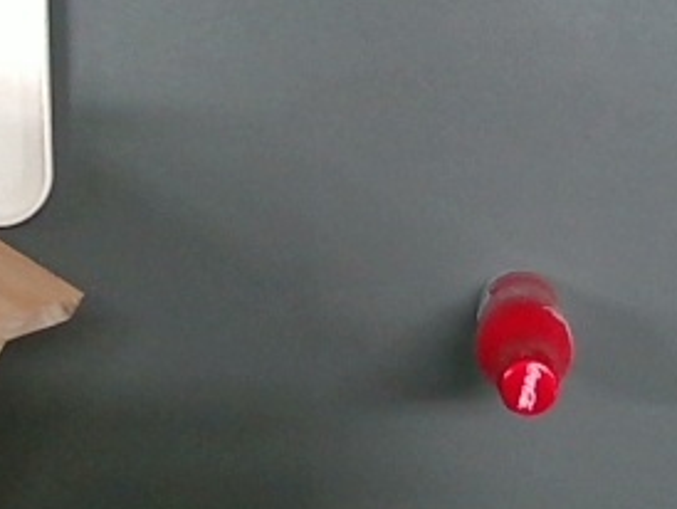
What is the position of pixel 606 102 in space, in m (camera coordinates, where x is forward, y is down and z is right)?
(0.585, -0.097, 0.170)

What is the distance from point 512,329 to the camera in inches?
19.01

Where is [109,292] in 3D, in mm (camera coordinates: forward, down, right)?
(651, 24, -147)

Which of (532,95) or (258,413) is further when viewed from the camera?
(258,413)

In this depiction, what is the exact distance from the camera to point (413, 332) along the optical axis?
62.5cm

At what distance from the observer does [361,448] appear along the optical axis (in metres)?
0.64

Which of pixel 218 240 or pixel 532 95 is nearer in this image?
pixel 532 95

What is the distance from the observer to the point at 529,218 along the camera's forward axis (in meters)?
0.60

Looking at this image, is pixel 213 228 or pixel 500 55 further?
pixel 213 228

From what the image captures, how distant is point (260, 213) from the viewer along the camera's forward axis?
0.63 m

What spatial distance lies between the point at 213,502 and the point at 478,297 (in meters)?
0.23

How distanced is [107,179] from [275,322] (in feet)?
0.47

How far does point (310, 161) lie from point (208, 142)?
6.6cm

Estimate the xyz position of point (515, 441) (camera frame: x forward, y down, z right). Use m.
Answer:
(0.625, 0.123, 0.117)

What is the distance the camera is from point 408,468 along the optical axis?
25.12 inches

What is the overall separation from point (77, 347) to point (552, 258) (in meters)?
0.32

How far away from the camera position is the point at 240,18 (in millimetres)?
613

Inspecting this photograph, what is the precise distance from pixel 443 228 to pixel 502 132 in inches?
2.86

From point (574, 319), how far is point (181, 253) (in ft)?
0.85

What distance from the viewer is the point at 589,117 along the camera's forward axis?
1.930 feet

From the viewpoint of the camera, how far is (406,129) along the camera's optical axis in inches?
23.89
